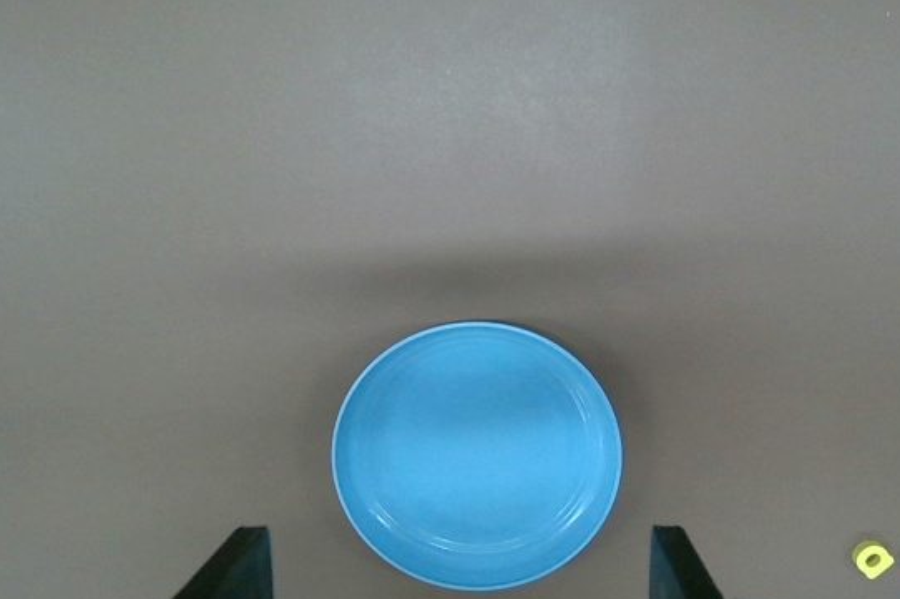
| the blue plate width (real) (mm) | 197 |
| the blue plate distance to camera (mm) | 454 |
